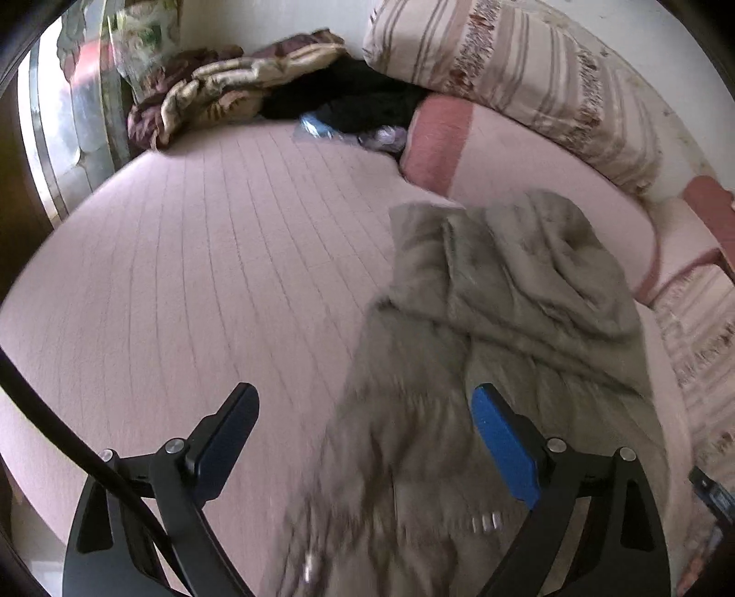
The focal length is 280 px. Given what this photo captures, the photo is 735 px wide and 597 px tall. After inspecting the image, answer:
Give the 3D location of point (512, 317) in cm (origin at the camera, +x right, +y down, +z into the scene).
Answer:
(15.1, 1.0, 26.6)

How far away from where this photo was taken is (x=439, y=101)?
1.589ft

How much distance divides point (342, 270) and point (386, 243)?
87 millimetres

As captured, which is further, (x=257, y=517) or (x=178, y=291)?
(x=178, y=291)

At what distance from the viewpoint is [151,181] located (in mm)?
351

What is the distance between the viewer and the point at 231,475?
16.9 centimetres

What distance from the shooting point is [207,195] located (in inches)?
13.94

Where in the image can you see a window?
(60, 120)

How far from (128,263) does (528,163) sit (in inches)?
28.07

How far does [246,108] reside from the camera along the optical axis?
19.01 inches

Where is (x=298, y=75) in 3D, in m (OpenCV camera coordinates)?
(-0.155, -0.524, 0.463)

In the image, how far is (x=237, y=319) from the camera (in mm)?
255

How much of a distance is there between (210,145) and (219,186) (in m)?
0.171

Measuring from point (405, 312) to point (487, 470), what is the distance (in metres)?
0.159

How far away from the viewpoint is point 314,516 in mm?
146

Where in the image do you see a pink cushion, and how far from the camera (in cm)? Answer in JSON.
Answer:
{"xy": [437, 138], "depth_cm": 49.1}

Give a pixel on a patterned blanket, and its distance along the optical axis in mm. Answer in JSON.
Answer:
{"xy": [221, 92], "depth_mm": 426}

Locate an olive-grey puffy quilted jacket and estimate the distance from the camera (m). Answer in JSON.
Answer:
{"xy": [496, 320], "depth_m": 0.270}

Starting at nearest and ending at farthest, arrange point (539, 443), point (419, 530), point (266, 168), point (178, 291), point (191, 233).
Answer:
point (539, 443) → point (419, 530) → point (178, 291) → point (191, 233) → point (266, 168)

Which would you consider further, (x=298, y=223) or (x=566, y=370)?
(x=298, y=223)

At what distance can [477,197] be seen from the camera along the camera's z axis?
0.518m

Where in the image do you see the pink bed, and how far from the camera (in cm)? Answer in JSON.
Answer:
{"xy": [206, 257], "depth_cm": 28.9}
